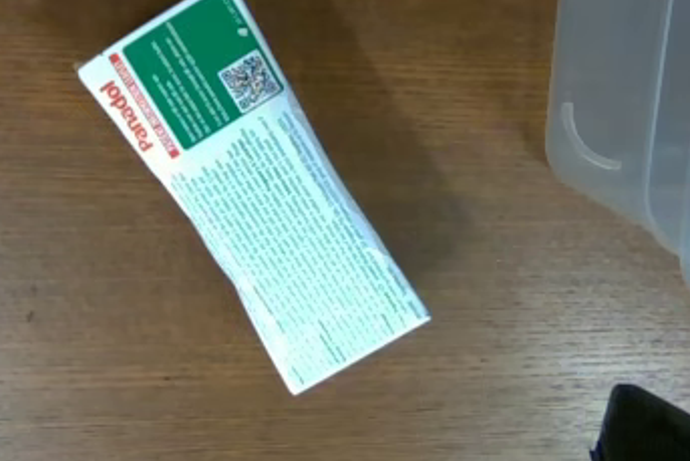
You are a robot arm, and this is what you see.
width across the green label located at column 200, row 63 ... 3.4 centimeters
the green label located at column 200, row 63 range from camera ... 18.5 centimeters
